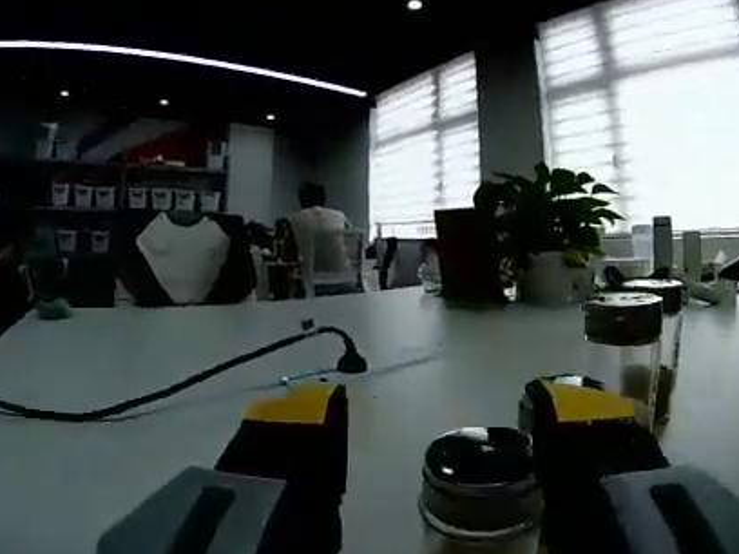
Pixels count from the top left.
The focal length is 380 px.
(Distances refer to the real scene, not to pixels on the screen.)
- point-to-point distance the spot at (165, 326)–the spot at (640, 359): 738 mm
- depth at the spot at (404, 453): 273 mm
- real distance the spot at (390, 114) to the spot at (475, 542): 4465 mm
- est. distance the spot at (497, 496) to the spot at (404, 453): 185 mm
- closest to lens, the spot at (390, 114) or the spot at (506, 265): the spot at (506, 265)
- excess range of the spot at (165, 326) relative to the spot at (497, 496): 563 mm
- the spot at (640, 359) depth from viewpoint: 184 mm
